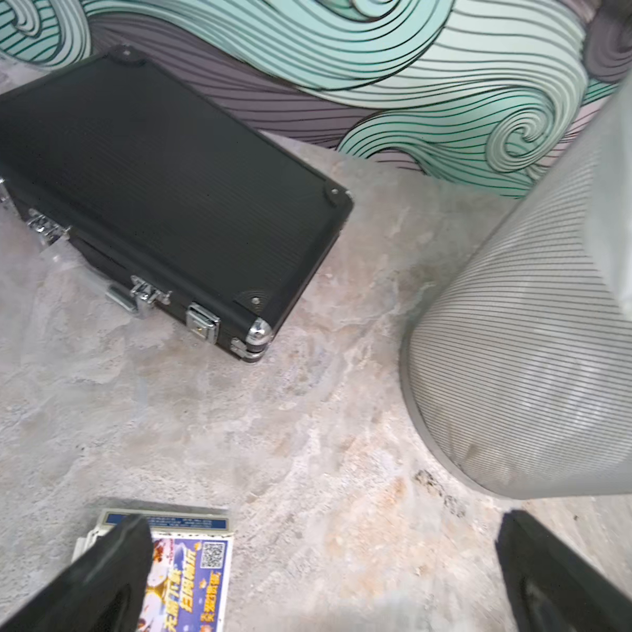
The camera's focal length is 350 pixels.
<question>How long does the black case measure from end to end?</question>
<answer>Maybe 11.7in.</answer>
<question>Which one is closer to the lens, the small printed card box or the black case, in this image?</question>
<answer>Going with the small printed card box.</answer>
